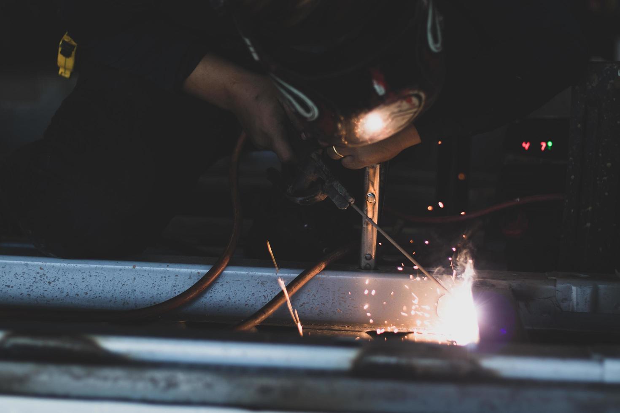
Tell me if the metal workpiece near (372, 214) would slide into a 2 inches opening without touching the sides. (Y/N)
Y
